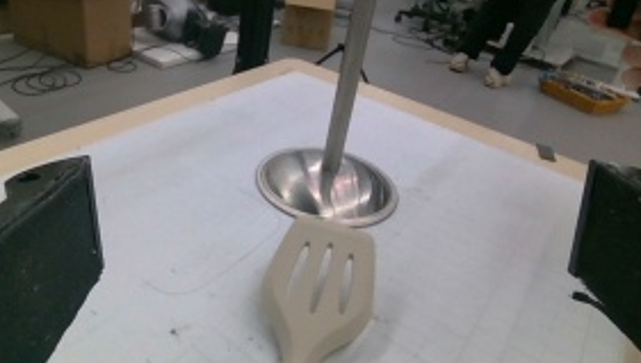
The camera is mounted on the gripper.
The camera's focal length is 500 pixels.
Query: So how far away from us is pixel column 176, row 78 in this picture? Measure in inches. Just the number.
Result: 89.2
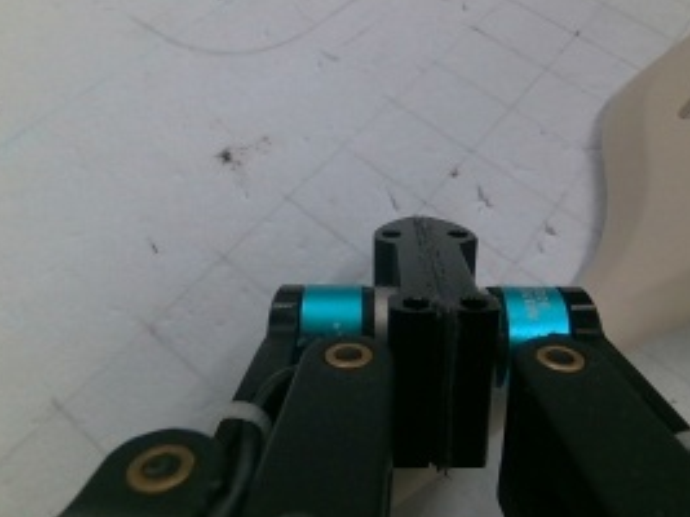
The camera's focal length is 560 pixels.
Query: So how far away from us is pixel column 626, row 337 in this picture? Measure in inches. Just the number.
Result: 4.4
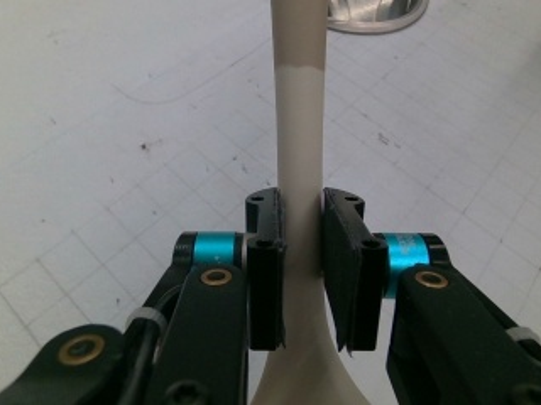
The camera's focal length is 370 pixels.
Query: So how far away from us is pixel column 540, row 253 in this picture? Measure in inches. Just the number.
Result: 8.1
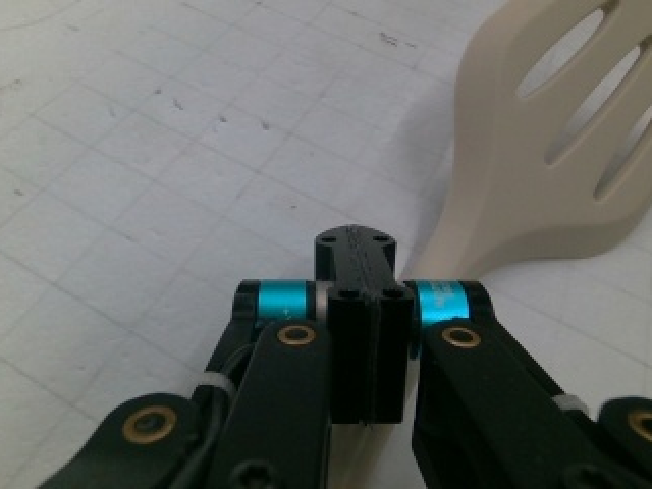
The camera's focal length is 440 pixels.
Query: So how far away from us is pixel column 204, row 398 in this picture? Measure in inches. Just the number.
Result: 2.4
